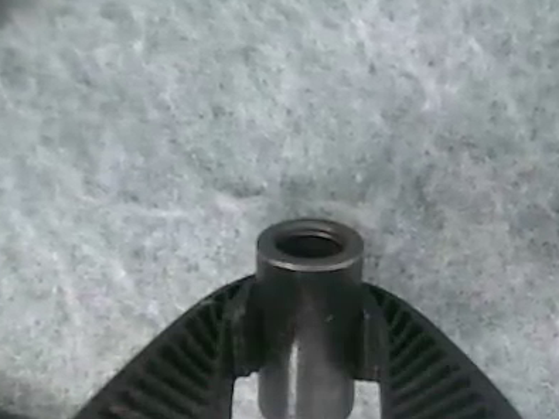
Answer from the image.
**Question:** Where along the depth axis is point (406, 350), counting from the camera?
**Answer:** Maybe 4.1 inches.

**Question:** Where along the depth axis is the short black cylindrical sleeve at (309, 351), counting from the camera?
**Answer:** Maybe 4.4 inches.

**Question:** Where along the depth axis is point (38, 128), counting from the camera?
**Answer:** Maybe 5.1 inches.

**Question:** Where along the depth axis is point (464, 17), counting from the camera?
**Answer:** Maybe 4.7 inches.

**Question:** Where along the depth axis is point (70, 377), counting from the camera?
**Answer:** Maybe 5.6 inches.

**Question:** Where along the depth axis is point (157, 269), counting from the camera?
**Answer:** Maybe 5.3 inches.

